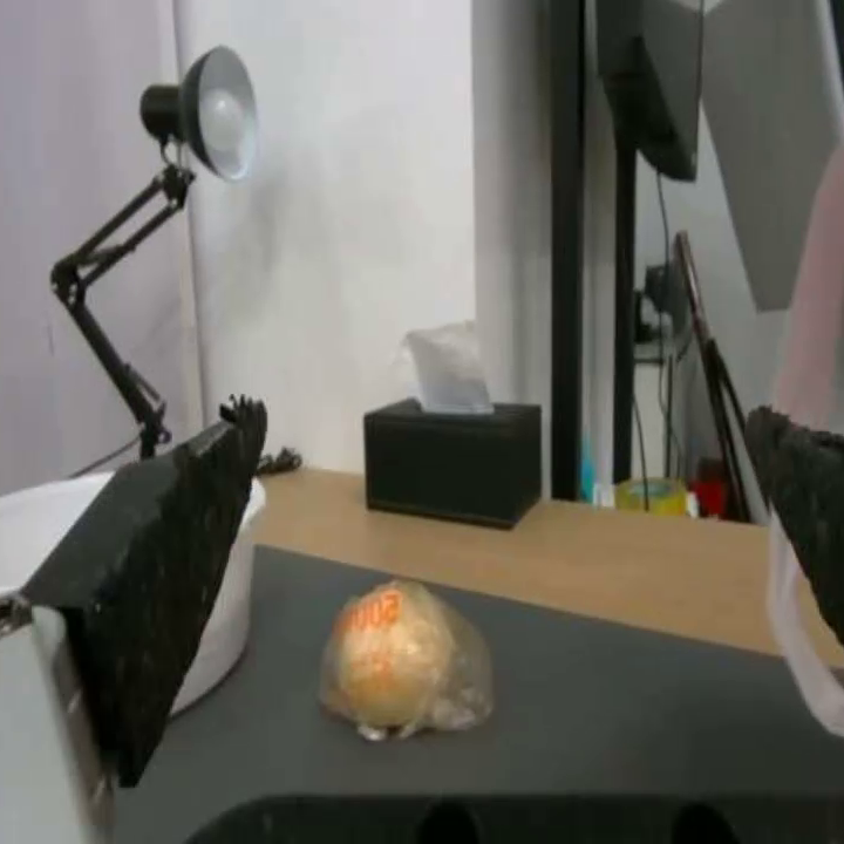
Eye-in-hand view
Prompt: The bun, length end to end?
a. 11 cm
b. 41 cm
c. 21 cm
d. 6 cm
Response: a

